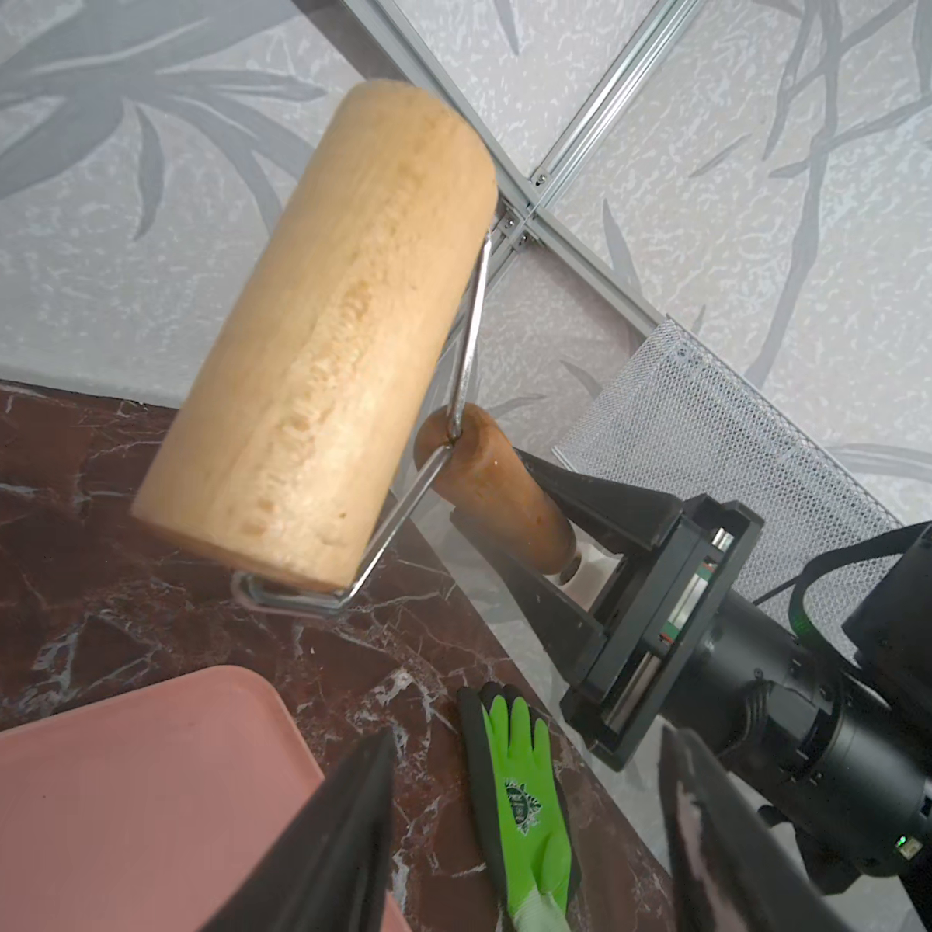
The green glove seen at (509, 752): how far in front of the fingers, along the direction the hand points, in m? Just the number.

0.249

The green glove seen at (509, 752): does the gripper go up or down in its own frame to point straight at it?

down

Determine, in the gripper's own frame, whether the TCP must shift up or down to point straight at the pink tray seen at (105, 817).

down

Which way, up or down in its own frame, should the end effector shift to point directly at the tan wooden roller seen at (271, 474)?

up

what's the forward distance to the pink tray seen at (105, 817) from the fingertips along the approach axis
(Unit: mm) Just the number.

94

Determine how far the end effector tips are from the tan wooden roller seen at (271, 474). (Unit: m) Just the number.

0.067

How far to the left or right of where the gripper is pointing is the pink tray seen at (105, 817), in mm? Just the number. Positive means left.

+207

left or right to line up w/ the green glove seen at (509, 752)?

left

